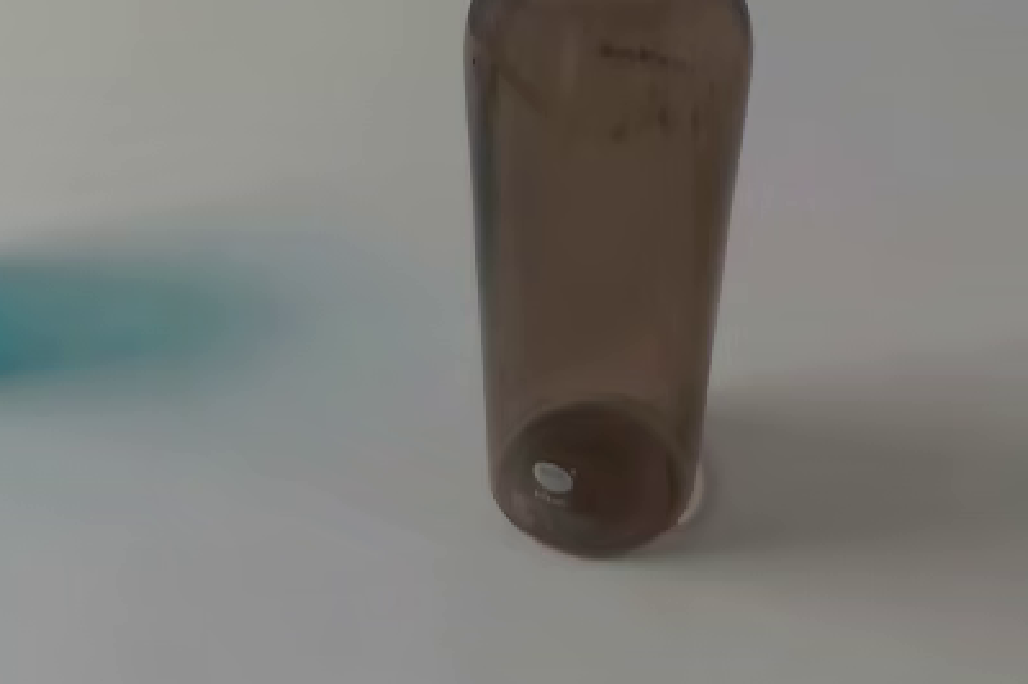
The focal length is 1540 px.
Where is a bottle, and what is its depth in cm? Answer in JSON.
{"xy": [610, 24], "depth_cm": 32.0}
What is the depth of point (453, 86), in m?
0.595
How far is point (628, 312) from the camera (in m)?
0.377
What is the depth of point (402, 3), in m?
0.632
